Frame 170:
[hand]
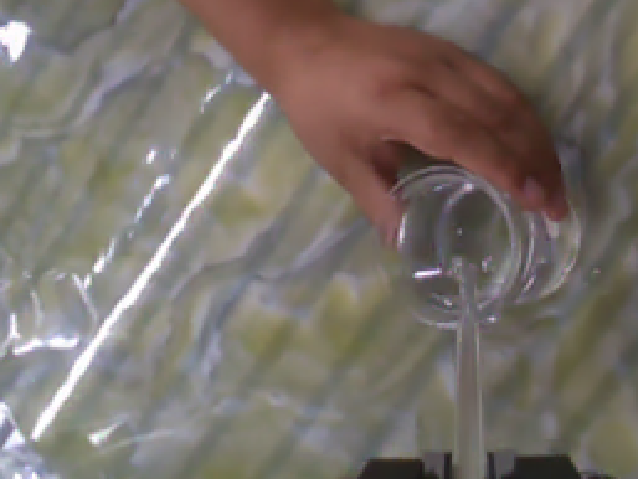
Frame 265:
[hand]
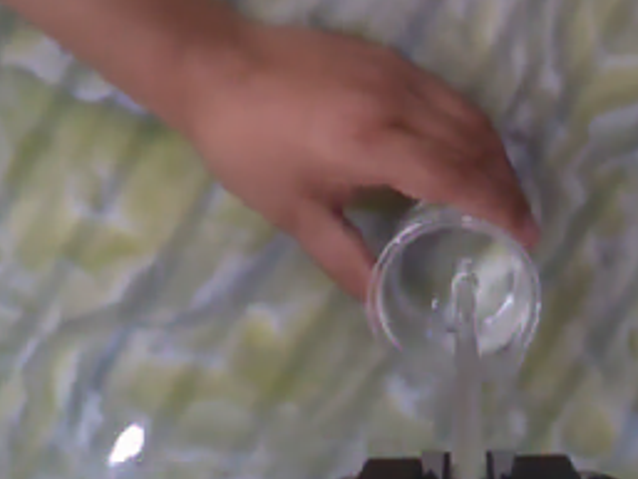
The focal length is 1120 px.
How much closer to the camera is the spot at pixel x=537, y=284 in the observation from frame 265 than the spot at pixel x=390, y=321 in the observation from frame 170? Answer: 10.5 centimeters
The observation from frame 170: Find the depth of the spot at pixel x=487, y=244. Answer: around 56.2 centimeters
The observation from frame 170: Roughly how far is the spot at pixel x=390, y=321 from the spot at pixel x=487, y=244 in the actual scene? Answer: around 7.8 centimeters
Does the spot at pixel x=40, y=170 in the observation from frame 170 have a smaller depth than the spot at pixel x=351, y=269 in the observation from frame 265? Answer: no
